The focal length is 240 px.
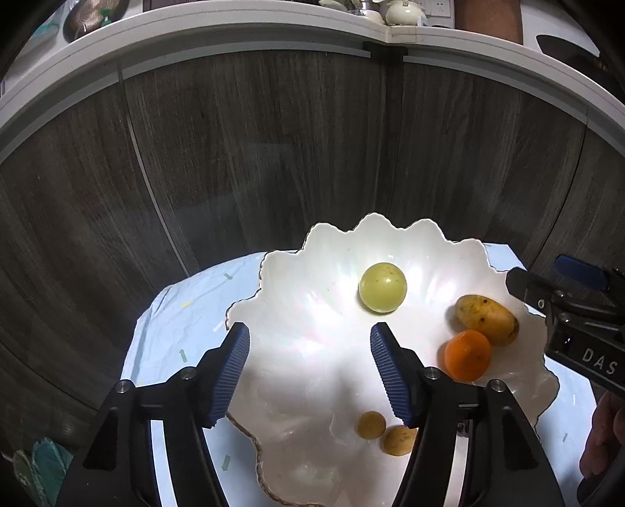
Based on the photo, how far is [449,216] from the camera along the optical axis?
0.406m

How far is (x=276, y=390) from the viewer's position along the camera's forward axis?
0.164m

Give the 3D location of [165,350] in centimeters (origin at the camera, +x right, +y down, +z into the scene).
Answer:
(-14.9, 8.8, 20.5)

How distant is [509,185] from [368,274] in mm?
309

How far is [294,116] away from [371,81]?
0.187 meters

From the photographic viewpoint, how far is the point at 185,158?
0.239 metres

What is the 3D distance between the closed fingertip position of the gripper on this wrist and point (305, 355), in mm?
83

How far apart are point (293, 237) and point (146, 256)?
259 mm

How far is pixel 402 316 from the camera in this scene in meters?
0.228

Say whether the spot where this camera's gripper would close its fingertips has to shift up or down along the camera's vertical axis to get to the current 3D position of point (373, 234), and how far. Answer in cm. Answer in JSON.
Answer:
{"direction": "up", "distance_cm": 6.7}

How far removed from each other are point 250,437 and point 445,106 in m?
0.491

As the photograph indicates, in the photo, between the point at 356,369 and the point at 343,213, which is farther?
the point at 343,213

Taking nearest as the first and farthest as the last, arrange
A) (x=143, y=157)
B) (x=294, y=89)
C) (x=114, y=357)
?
1. (x=143, y=157)
2. (x=294, y=89)
3. (x=114, y=357)

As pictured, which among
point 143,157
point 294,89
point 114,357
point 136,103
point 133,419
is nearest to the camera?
point 133,419

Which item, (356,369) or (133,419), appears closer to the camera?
(133,419)

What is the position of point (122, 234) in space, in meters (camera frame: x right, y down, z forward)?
(-0.234, -0.038, 0.231)

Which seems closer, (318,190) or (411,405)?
(411,405)

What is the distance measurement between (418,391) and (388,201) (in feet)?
1.671

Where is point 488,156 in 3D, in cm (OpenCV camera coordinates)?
(29.1, -17.8, 28.2)

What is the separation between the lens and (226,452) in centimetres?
14.1

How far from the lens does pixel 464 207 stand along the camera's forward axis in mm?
368

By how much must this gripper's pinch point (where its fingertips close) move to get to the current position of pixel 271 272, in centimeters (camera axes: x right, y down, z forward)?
(-3.2, -2.9, 7.0)

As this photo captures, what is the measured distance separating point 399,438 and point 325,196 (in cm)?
39.7

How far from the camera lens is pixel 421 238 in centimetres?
23.9

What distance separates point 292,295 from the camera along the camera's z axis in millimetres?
214

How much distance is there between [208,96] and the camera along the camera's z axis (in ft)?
0.693

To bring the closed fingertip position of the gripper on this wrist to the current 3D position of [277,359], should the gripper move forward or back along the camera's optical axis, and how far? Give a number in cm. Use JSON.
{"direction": "forward", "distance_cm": 5.3}
